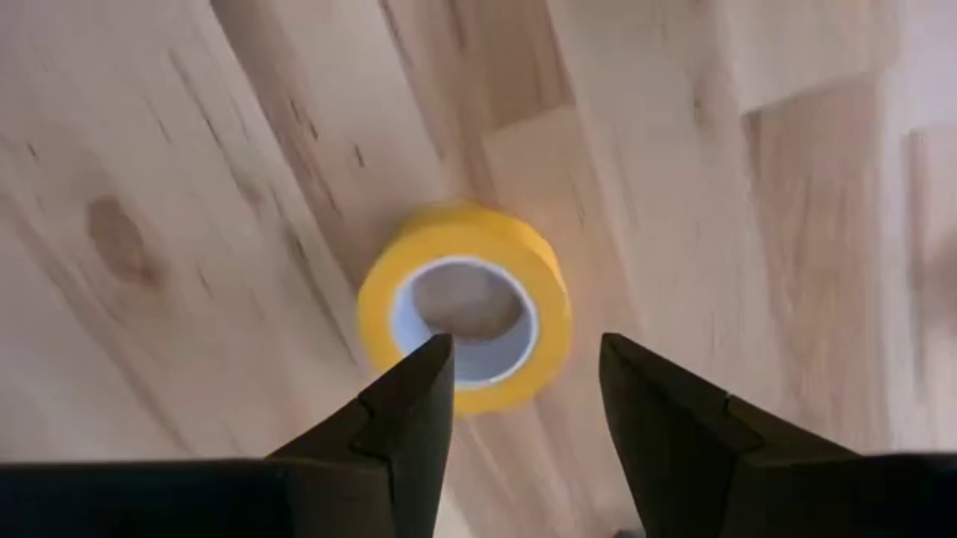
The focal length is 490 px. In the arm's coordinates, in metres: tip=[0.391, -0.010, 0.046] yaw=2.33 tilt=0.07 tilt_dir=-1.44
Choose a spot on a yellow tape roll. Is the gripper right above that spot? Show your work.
Yellow tape roll: pixel (459, 233)
Spot straight below the gripper: (529, 304)
Error right in the image: about -0.019 m
Error up in the image: about 0.021 m
Image right, in the arm's axes = (cos(yaw), sin(yaw)) = (cos(2.33), sin(2.33)) = (-0.688, 0.725)
Image up, in the arm's axes = (-sin(yaw), cos(yaw)) = (-0.725, -0.688)
Move = error right * image right + error up * image up = -0.019 * (-0.688, 0.725) + 0.021 * (-0.725, -0.688) = (-0.002, -0.028) m
Target = tip + move = (0.391, -0.010) + (-0.002, -0.028) = (0.389, -0.038) m
Distance to move = sqrt((-0.002)^2 + (-0.028)^2) = 0.028 m
Lined up (within 0.02 m)? 0.028 >= 0.02, so no
